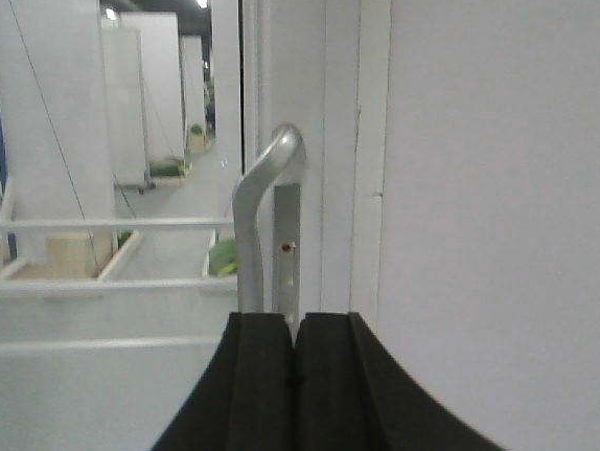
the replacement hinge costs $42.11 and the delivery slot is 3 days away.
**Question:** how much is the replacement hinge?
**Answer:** the replacement hinge costs $42.11.

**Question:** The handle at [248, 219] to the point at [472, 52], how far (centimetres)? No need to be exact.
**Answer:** My estimate is 27cm.

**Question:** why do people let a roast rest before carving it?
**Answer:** resting lets the juices settle back into the meat so it stays moist.

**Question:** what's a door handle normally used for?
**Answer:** pulling a door open or shut

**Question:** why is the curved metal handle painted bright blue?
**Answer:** it isn't blue, the curved handle is a silvery grey.

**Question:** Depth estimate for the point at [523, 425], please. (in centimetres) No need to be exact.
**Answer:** 62cm or so.

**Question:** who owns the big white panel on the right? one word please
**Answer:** unknown

